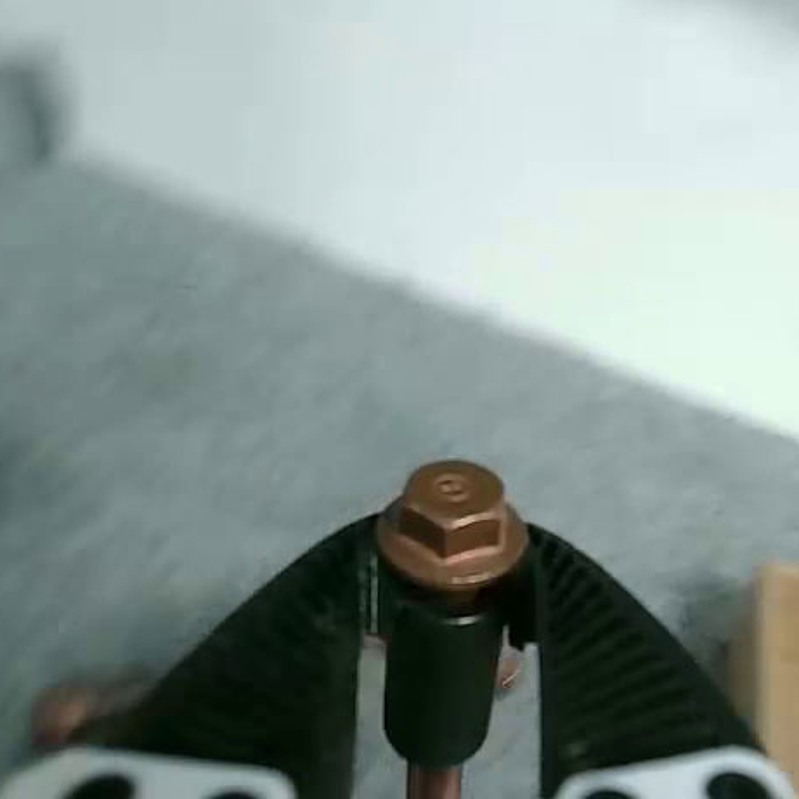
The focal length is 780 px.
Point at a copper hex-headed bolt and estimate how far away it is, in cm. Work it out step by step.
Pixel: (449, 534)
Endpoints: (416, 582), (496, 475)
Size in pixels = √((496 − 416)² + (582 − 475)²) = 134 px
Actual size ≈ 2.0 cm
Depth = focal length × actual size ÷ size in pixels = 780 × 2.0 ÷ 134 = 11.6 cm
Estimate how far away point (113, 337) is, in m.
0.394
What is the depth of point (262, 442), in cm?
35.0
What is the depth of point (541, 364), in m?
0.466
